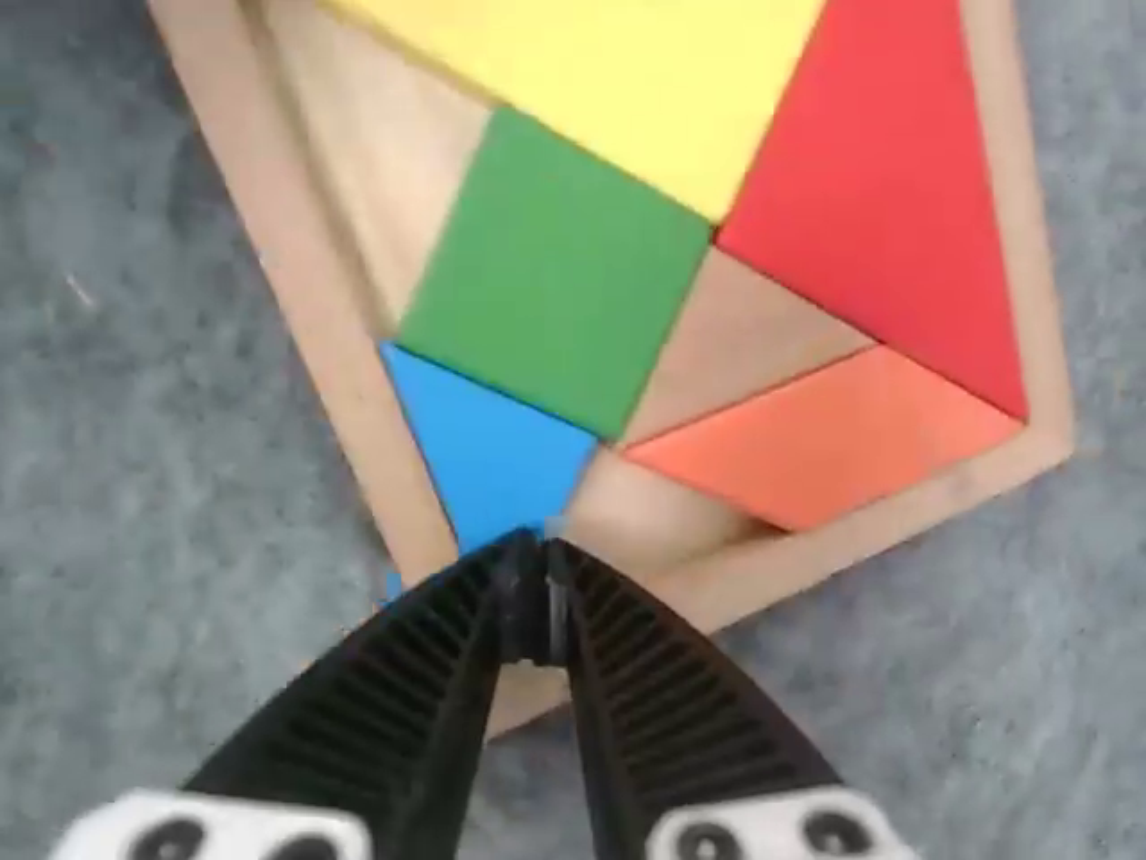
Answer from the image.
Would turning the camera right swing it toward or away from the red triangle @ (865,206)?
toward
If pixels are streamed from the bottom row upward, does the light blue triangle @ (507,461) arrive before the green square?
yes
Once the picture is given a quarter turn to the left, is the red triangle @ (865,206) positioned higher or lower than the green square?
higher
